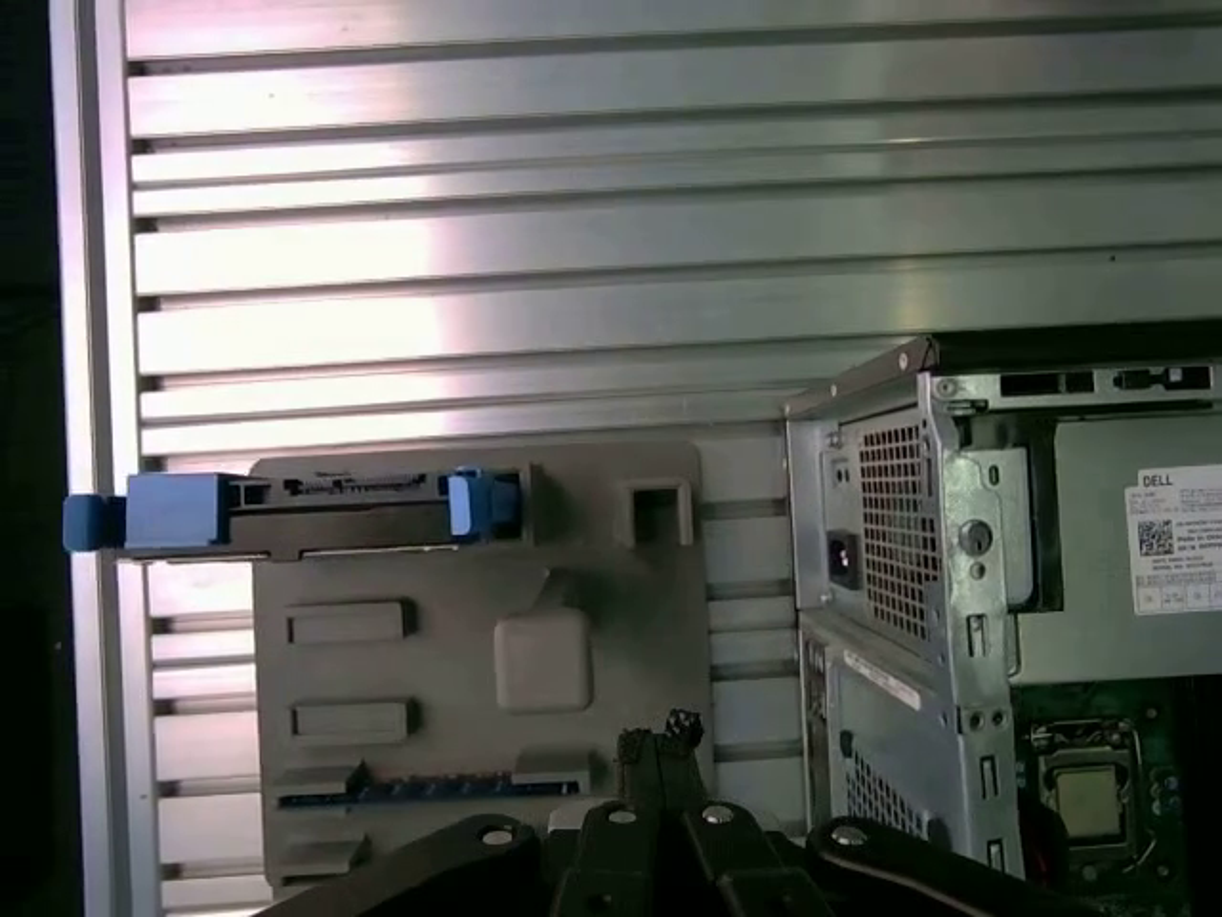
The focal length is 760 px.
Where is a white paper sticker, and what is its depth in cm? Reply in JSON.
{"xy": [1173, 507], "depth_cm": 21.8}
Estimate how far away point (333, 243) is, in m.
0.376
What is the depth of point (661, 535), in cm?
35.4
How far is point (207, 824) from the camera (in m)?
0.364
